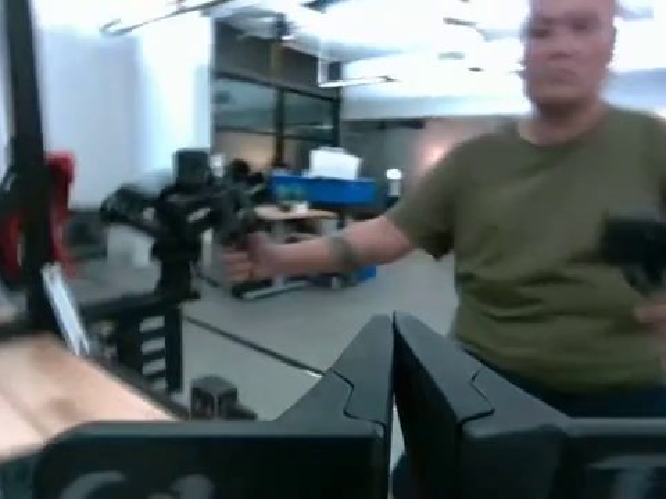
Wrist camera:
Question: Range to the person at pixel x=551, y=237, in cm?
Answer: 65.1 centimeters

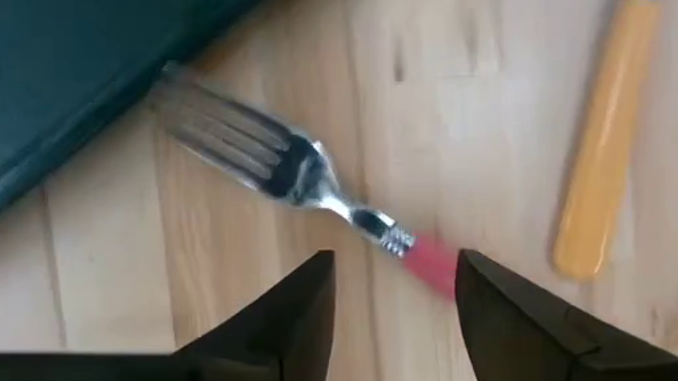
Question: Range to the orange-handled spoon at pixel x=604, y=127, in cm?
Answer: 14.3 centimeters

